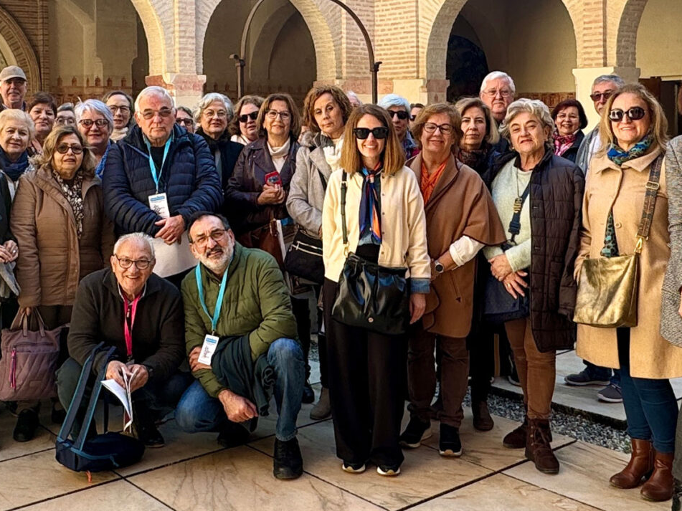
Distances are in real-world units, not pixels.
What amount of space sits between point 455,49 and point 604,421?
13.1m

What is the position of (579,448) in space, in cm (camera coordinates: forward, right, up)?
(479, 121, -95)

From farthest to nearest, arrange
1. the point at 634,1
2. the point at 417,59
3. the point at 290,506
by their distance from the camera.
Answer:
the point at 417,59
the point at 634,1
the point at 290,506

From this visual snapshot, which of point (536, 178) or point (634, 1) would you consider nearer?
point (536, 178)

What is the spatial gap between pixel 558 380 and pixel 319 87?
2.52m

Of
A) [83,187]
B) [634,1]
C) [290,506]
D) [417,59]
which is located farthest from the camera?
[417,59]

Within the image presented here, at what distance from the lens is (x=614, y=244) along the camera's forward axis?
3833 millimetres

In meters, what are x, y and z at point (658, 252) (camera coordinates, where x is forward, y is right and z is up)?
(3.79, 1.32, 0.03)

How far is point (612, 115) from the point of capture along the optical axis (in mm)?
3790

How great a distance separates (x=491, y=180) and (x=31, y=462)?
269 centimetres

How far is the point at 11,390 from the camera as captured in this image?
4.52 metres

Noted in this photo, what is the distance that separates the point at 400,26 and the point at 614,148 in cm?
1084

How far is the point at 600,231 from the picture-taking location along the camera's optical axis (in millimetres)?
3882

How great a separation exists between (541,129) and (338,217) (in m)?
1.06

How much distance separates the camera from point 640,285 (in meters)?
3.79

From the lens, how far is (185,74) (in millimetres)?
12421

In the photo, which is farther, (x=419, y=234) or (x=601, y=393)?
(x=601, y=393)

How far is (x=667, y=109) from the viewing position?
48.9ft

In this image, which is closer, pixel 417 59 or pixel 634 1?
pixel 634 1

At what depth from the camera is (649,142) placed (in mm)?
3783

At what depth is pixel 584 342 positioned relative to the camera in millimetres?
4035

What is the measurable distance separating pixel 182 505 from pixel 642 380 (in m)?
2.04

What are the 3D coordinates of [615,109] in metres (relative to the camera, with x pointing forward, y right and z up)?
(3.75, 1.16, 0.63)
